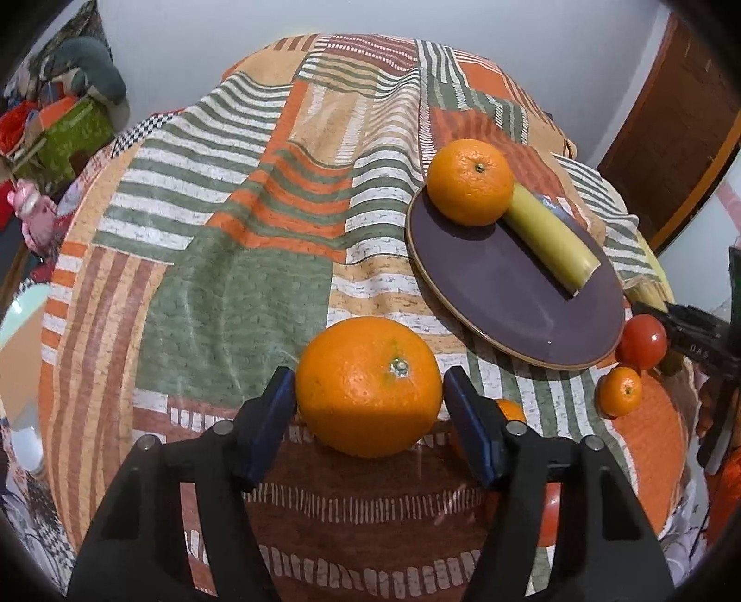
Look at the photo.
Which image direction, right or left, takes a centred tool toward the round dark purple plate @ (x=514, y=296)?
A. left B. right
B
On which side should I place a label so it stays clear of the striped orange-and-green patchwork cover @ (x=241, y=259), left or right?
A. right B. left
A
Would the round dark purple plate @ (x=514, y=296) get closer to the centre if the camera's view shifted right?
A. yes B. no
A
